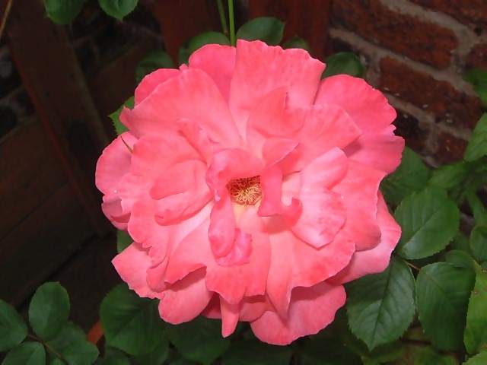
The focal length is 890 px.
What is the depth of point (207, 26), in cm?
51.0
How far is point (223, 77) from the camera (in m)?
0.310
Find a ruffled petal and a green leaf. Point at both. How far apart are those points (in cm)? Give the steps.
Ruffled petal: pixel (178, 108), depth: about 30.2 cm
Green leaf: pixel (381, 304), depth: about 36.3 cm
Offset across the image: about 10.8 cm
Depth offset = 36.3 - 30.2 = 6.1 cm
Straight-line distance = sqrt(offset across the image^2 + depth offset^2) = sqrt(10.8^2 + 6.1^2) = 12.4 cm
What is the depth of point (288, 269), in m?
0.311
